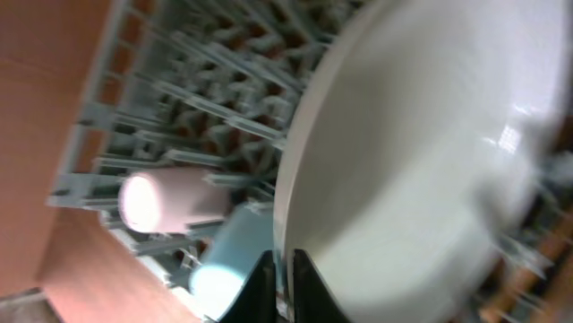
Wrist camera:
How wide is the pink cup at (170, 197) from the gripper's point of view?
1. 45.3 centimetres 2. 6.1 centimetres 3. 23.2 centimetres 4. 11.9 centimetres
2
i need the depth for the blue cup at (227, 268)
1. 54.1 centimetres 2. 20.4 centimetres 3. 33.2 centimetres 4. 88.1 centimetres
2
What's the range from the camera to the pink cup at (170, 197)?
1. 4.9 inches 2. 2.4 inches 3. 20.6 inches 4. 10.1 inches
4
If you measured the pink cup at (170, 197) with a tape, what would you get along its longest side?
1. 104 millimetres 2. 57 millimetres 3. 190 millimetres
1
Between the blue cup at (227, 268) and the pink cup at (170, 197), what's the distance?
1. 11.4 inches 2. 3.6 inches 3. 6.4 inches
2
